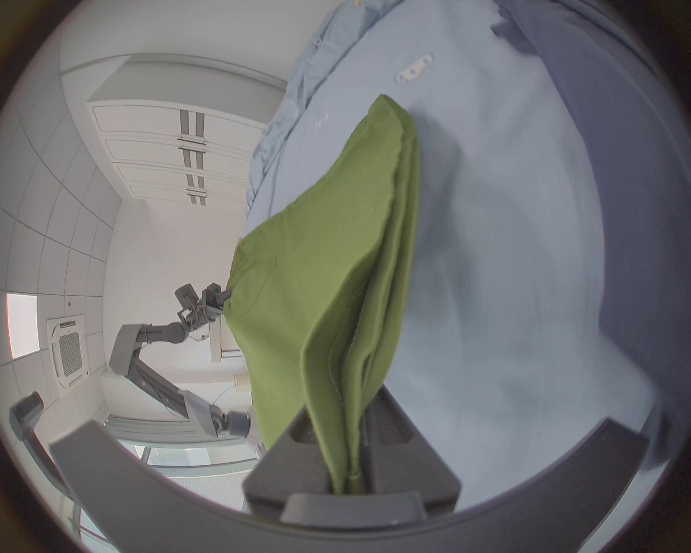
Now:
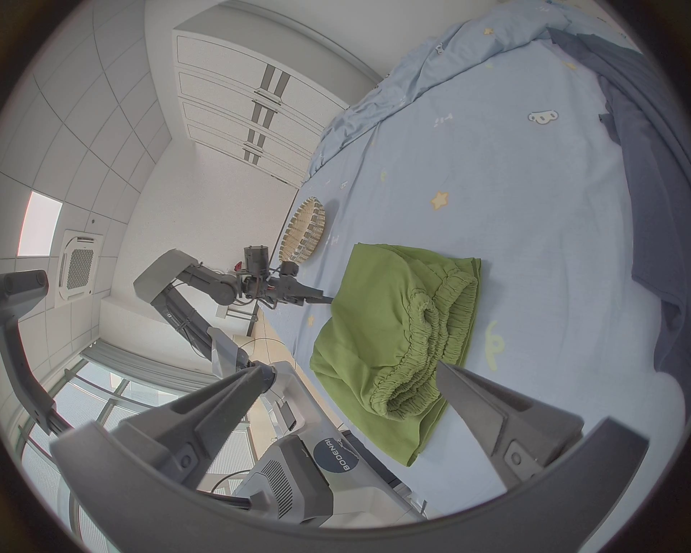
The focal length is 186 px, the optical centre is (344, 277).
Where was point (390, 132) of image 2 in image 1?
[289, 150]
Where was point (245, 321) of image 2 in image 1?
[240, 358]
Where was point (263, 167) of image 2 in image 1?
[211, 205]
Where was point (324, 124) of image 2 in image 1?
[253, 150]
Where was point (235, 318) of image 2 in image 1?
[230, 358]
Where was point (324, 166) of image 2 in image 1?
[256, 195]
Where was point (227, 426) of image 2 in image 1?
on the gripper
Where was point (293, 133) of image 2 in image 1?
[227, 167]
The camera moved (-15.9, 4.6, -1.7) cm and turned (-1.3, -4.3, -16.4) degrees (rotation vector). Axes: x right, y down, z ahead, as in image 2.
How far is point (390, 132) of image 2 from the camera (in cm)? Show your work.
Match in image 1: (289, 150)
Lens distortion: too large to triangulate
Depth ≈ 49.2 cm
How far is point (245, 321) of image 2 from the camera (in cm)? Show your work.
Match in image 1: (240, 358)
Lens distortion: too large to triangulate
Depth ≈ 334.0 cm
